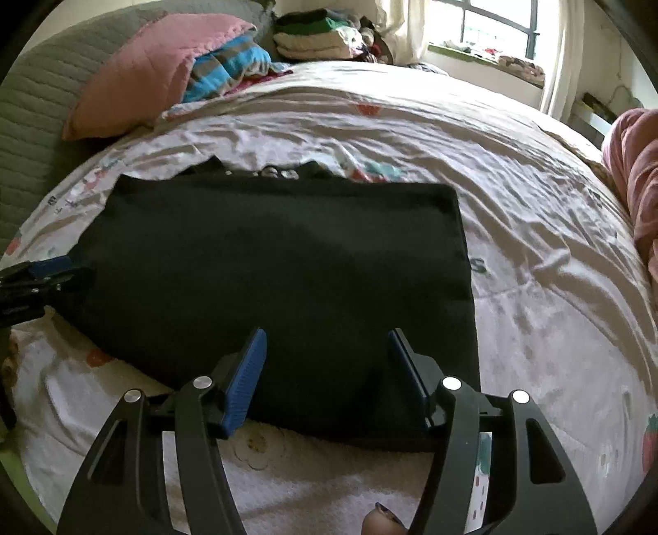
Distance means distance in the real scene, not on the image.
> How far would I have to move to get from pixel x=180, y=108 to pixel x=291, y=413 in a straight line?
A string stretched from pixel x=180, y=108 to pixel x=291, y=413 would measure 64.7 cm.
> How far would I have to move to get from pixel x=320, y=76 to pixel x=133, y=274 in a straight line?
A string stretched from pixel x=320, y=76 to pixel x=133, y=274 would measure 98.3 cm.
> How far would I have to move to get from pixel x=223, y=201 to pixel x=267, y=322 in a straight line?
A string stretched from pixel x=223, y=201 to pixel x=267, y=322 would measure 14.2 cm.
